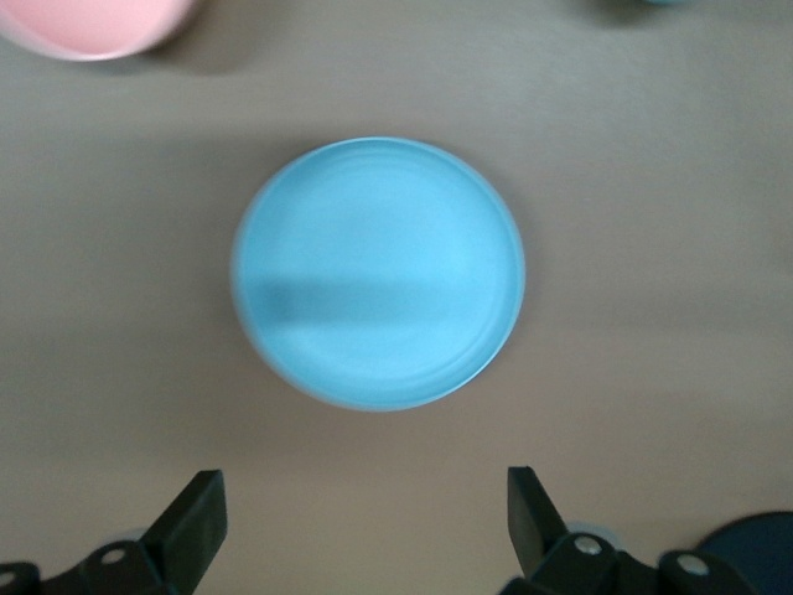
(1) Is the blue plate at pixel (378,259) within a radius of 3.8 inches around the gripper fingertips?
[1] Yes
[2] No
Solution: 2
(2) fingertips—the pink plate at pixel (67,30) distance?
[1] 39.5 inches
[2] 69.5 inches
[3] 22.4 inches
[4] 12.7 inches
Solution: 4
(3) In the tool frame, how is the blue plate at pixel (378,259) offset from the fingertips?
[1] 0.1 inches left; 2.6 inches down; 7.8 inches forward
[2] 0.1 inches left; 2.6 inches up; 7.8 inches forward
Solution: 2
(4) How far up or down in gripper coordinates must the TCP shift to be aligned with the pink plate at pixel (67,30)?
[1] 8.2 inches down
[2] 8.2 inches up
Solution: 2
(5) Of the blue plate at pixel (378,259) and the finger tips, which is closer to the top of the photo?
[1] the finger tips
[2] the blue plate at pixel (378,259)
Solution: 2
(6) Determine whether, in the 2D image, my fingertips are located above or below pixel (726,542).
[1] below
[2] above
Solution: 2
